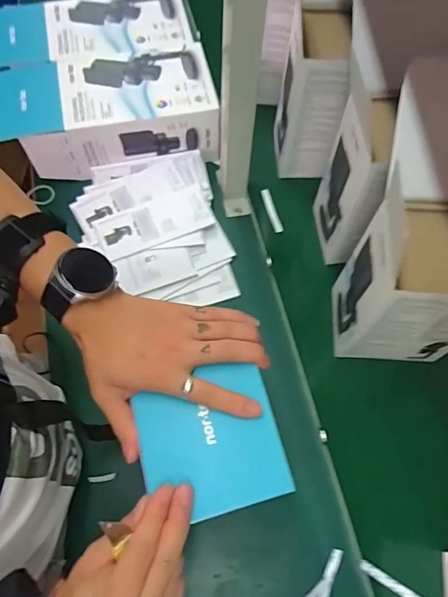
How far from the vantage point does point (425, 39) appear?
2.124ft

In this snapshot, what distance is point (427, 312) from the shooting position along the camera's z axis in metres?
0.474

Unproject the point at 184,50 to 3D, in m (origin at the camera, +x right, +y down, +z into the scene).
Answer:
(-0.065, -0.410, 0.738)

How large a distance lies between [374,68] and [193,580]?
0.655 metres

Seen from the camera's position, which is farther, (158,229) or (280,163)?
(280,163)

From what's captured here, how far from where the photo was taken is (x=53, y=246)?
0.364 meters

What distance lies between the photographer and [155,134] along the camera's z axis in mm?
696

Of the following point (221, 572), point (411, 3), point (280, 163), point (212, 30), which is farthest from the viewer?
point (212, 30)

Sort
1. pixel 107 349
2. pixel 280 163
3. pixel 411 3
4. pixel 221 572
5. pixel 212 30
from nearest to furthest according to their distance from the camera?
pixel 107 349 → pixel 221 572 → pixel 411 3 → pixel 280 163 → pixel 212 30

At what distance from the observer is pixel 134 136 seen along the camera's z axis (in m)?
0.691

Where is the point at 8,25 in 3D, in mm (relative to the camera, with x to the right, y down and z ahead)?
(-356, -453, 752)

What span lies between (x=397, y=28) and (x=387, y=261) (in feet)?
1.354

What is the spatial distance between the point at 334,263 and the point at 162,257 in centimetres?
27.9

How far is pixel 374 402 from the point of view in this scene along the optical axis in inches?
29.45

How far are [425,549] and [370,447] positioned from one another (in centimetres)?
16.7

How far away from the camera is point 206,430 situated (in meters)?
0.359

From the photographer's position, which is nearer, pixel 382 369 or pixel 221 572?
pixel 221 572

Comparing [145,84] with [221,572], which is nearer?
[221,572]

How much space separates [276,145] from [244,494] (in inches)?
24.95

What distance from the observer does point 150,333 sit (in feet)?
1.196

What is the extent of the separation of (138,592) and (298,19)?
0.666 metres

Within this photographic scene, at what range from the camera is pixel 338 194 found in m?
0.621

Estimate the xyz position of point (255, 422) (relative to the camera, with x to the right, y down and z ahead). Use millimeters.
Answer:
(27, 104, 360)
